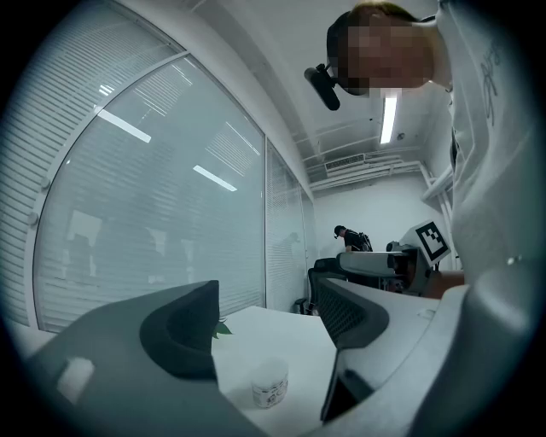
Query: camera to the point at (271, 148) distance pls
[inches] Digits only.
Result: 53.6
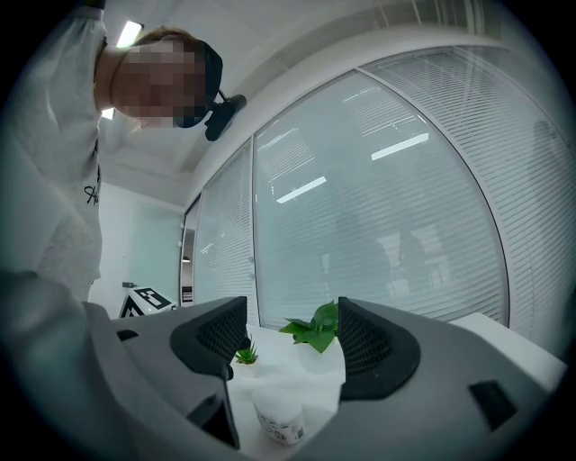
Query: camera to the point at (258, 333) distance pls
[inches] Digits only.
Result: 22.6
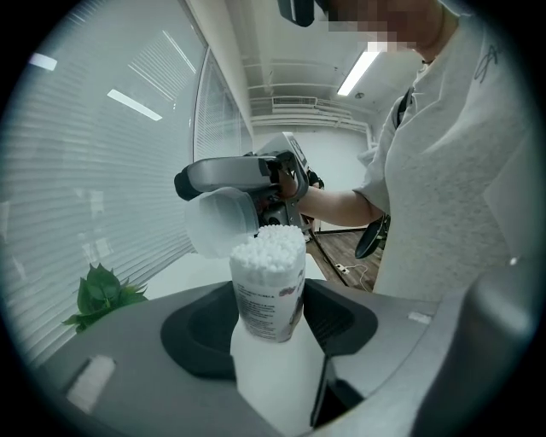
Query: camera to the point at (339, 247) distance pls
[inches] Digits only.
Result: 90.5
